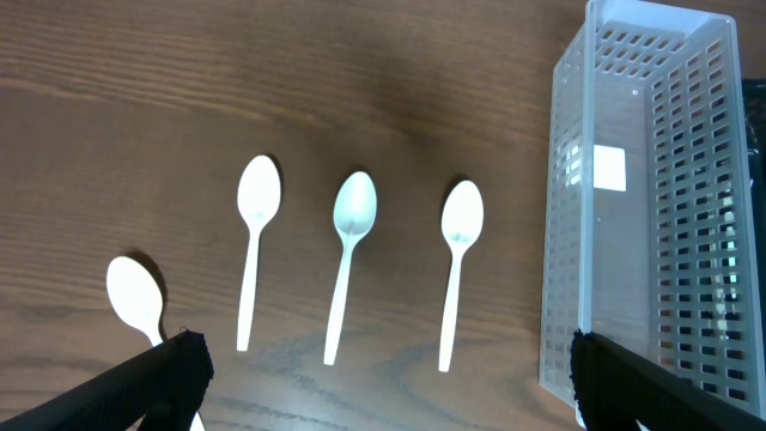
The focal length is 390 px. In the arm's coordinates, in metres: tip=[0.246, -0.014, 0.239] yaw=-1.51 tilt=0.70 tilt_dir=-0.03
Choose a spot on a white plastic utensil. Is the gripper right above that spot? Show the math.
White plastic utensil: at (354, 211)
Spot straight below the gripper: (360, 323)
Gap right in the picture ≈ -0.007 m
Gap up in the picture ≈ 0.097 m
Picture right, in the arm's axes = (cos(yaw), sin(yaw)) = (cos(-1.51), sin(-1.51)) = (0.061, -0.998)
Picture up, in the arm's axes = (-sin(yaw), cos(yaw)) = (0.998, 0.061)
Move = gap right × picture right + gap up × picture up = -0.007 × (0.061, -0.998) + 0.097 × (0.998, 0.061) = (0.096, 0.013) m
Target = tip + move = (0.246, -0.014) + (0.096, 0.013) = (0.342, -0.001) m
Distance to move = √(0.096² + 0.013²) = 0.097 m
Lined up (within 0.02 m)? 0.097 ≥ 0.02, so no
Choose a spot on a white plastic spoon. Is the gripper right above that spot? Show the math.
White plastic spoon: at (132, 285)
Spot straight below the gripper: (360, 323)
Gap right in the picture ≈ -0.191 m
Gap up in the picture ≈ 0.028 m
Picture right, in the arm's axes = (cos(yaw), sin(yaw)) = (cos(-1.51), sin(-1.51)) = (0.061, -0.998)
Picture up, in the arm's axes = (-sin(yaw), cos(yaw)) = (0.998, 0.061)
Move = gap right × picture right + gap up × picture up = -0.191 × (0.061, -0.998) + 0.028 × (0.998, 0.061) = (0.016, 0.192) m
Target = tip + move = (0.246, -0.014) + (0.016, 0.192) = (0.262, 0.178) m
Distance to move = √(0.016² + 0.192²) = 0.193 m
Lined up (within 0.02 m)? 0.193 ≥ 0.02, so no
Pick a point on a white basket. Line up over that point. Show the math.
White basket: at (650, 280)
Spot straight below the gripper: (360, 323)
Gap right in the picture ≈ 0.270 m
Gap up in the picture ≈ 0.041 m
Picture right, in the arm's axes = (cos(yaw), sin(yaw)) = (cos(-1.51), sin(-1.51)) = (0.061, -0.998)
Picture up, in the arm's axes = (-sin(yaw), cos(yaw)) = (0.998, 0.061)
Move = gap right × picture right + gap up × picture up = 0.270 × (0.061, -0.998) + 0.041 × (0.998, 0.061) = (0.057, -0.267) m
Target = tip + move = (0.246, -0.014) + (0.057, -0.267) = (0.303, -0.281) m
Distance to move = √(0.057² + (-0.267)²) = 0.273 m
Lined up before the move (within 0.02 m)? 0.273 ≥ 0.02, so no
